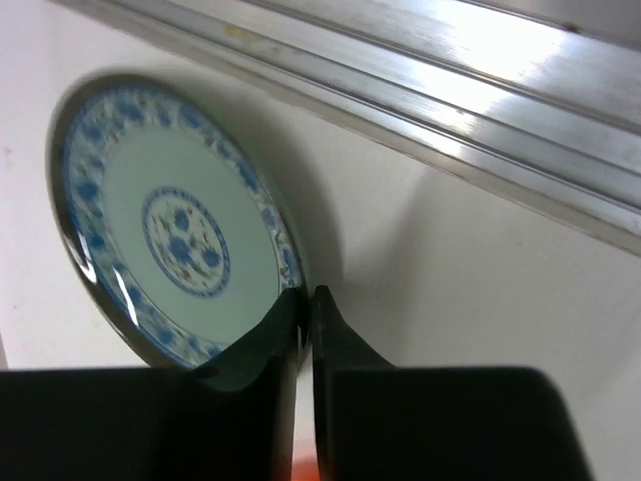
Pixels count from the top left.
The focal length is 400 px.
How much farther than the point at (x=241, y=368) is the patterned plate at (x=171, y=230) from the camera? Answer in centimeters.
approx. 10.8 centimeters
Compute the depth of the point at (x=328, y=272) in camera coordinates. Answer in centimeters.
approx. 15.7 centimeters
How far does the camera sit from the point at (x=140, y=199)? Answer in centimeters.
approx. 18.4 centimeters
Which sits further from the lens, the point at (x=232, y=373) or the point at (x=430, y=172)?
the point at (x=430, y=172)
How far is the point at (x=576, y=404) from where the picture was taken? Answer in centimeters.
approx. 12.7 centimeters
